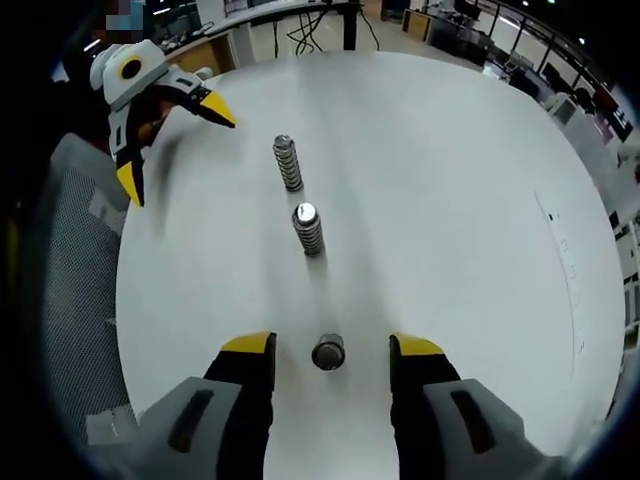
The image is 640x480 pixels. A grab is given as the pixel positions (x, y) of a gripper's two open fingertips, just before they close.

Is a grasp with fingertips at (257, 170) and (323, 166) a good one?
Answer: Yes

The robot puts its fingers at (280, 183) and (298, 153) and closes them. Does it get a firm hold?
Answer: Yes

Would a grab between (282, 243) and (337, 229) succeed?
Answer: Yes

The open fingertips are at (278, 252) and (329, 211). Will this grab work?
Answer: Yes

